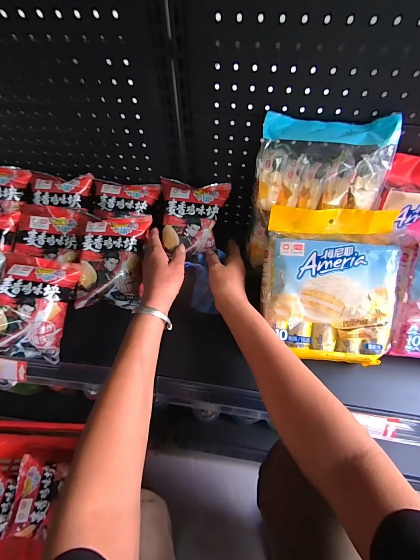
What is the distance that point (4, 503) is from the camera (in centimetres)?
60.1

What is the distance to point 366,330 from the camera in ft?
1.360

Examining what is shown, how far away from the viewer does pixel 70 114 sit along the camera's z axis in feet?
1.437

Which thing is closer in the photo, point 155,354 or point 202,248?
point 155,354

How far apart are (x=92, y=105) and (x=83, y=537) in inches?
21.12

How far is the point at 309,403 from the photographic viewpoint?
0.319 metres

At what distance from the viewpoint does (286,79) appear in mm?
361

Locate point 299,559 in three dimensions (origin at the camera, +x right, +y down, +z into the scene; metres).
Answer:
(0.108, 0.337, 0.346)

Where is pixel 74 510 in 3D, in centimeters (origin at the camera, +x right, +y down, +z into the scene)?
(-11.9, 20.0, 24.1)

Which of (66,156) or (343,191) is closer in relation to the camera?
(343,191)

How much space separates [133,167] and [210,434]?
695mm

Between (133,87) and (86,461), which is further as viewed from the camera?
(133,87)

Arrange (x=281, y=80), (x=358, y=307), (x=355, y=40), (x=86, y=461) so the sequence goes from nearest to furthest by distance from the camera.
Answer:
(x=86, y=461) < (x=355, y=40) < (x=281, y=80) < (x=358, y=307)

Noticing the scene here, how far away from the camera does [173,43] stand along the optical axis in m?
0.345

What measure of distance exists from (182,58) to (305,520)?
0.618 m

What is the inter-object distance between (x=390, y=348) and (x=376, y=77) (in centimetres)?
38.0

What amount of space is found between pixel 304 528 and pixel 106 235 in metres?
0.507

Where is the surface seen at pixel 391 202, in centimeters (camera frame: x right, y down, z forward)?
(28.7, -12.5, 43.5)

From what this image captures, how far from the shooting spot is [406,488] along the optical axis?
255 mm

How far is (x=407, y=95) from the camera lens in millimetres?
364

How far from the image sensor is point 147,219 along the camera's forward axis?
1.641 ft

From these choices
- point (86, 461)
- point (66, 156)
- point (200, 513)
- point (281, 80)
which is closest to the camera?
point (86, 461)

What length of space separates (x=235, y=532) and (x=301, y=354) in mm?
574
